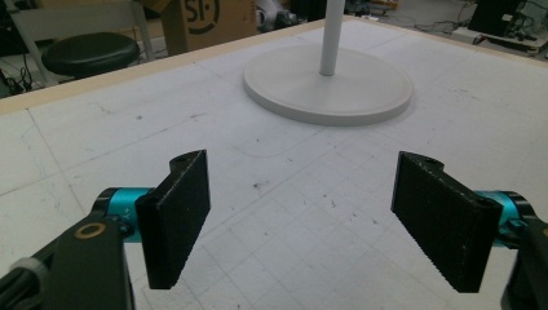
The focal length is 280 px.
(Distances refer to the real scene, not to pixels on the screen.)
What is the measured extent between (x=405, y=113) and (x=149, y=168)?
0.268 m

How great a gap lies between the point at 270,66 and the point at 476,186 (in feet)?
0.867

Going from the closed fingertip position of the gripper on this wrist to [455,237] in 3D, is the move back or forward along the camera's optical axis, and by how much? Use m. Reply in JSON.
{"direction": "back", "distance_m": 0.039}

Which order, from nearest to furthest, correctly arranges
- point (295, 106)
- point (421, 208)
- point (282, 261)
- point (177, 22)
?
point (421, 208)
point (282, 261)
point (295, 106)
point (177, 22)

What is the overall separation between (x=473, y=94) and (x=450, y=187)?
1.153 feet

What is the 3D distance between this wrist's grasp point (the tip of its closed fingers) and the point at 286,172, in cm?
11.7

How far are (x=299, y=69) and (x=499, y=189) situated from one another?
0.817 ft

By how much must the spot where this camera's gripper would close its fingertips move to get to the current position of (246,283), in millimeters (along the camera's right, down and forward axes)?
(-25, 65, 43)

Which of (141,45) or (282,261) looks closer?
(282,261)

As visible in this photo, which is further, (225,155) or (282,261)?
(225,155)

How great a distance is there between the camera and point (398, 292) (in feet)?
0.511

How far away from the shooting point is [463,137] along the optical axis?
0.277m

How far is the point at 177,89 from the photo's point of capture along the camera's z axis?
1.110ft

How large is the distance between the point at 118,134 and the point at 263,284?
0.653 feet

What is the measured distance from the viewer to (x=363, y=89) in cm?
32.7

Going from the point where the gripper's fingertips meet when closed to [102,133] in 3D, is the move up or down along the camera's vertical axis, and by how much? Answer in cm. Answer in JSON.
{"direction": "up", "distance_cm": 2.8}

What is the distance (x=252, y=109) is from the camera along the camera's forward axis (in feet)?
1.008

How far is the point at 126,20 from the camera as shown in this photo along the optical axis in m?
1.680

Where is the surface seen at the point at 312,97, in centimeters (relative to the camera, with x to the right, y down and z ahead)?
(4.1, -6.3, 30.7)

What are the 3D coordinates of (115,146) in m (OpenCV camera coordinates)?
(-0.142, -0.008, 0.249)

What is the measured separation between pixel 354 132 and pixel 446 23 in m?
3.312

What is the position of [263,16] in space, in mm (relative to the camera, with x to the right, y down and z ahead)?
(-94, -1165, 2340)

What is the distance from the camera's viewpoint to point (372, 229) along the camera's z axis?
0.188 m

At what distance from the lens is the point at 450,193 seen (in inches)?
3.02

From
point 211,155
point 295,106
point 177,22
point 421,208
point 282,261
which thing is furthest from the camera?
point 177,22

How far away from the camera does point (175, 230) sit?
0.078 meters

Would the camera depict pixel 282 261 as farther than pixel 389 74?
No
